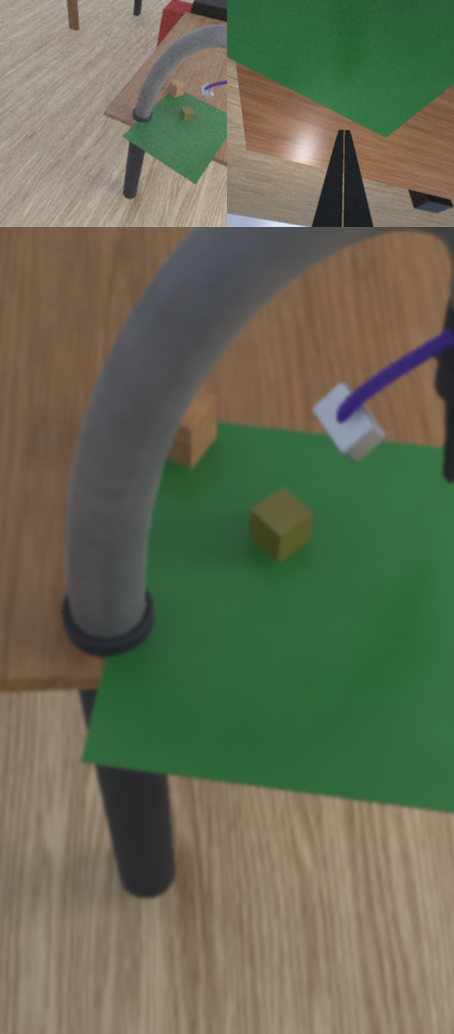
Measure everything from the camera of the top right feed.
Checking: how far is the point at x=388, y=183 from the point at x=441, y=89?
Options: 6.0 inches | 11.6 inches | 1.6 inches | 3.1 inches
11.6 inches
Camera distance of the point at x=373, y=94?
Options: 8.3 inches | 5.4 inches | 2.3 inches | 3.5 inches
8.3 inches
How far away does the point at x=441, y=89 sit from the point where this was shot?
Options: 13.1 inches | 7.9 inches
7.9 inches
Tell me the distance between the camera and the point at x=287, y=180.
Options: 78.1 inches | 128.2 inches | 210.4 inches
78.1 inches
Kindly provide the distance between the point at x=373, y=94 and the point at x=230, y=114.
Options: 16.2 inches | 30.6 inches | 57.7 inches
57.7 inches
